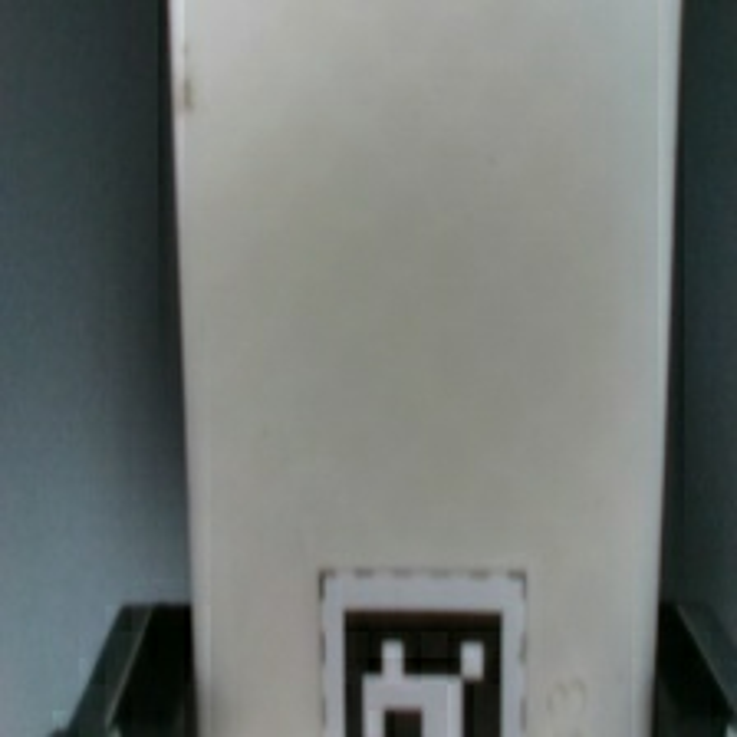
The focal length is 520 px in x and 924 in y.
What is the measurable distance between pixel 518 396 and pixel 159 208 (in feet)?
0.209

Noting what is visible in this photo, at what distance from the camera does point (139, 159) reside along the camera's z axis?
0.296ft

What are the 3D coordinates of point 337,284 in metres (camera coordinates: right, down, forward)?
(-0.005, -0.005, 0.065)

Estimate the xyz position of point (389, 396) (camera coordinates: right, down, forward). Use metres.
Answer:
(0.002, 0.002, 0.065)

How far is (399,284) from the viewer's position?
64mm

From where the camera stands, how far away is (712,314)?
9.0cm

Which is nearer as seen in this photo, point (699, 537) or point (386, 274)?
point (386, 274)

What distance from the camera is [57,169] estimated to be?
0.298ft

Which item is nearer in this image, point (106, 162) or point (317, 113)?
point (317, 113)

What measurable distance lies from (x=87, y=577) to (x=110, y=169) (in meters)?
0.043

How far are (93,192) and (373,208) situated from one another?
0.056 meters

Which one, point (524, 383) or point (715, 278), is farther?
point (715, 278)

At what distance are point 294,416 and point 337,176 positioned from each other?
0.018m

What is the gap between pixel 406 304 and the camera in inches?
2.54

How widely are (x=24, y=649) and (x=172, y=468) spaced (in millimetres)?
36

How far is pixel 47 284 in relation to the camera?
0.304 feet

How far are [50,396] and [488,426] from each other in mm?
79

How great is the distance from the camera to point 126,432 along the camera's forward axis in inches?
3.73

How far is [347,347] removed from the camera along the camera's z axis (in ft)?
0.213

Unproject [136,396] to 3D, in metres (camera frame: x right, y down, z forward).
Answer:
(-0.043, 0.003, 0.094)

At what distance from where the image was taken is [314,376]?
0.215 ft
